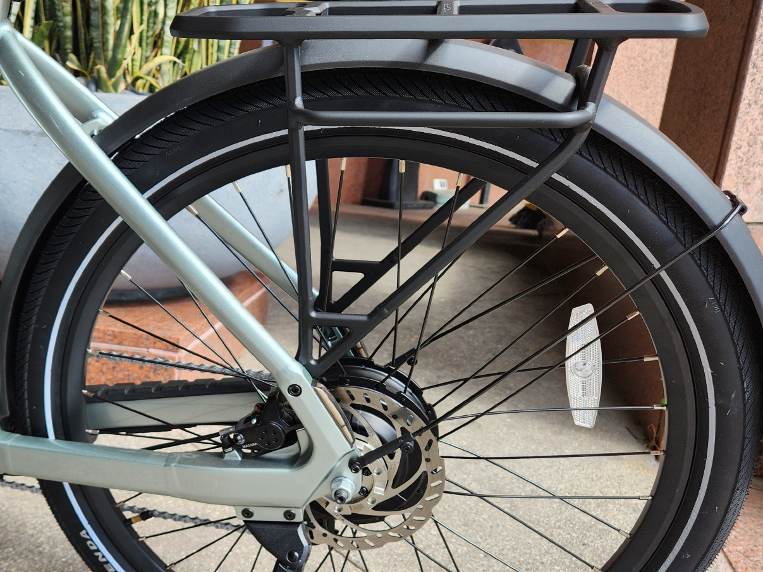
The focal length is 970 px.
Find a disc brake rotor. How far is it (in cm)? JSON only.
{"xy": [383, 478], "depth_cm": 98.7}
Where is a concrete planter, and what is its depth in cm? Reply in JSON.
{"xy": [12, 175], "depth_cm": 170.3}
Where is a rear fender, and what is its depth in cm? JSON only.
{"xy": [480, 71], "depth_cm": 82.1}
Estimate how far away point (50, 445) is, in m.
1.017
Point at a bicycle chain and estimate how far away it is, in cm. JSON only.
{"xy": [124, 506], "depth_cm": 111.6}
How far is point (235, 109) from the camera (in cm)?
89.2
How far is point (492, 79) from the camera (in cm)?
81.8
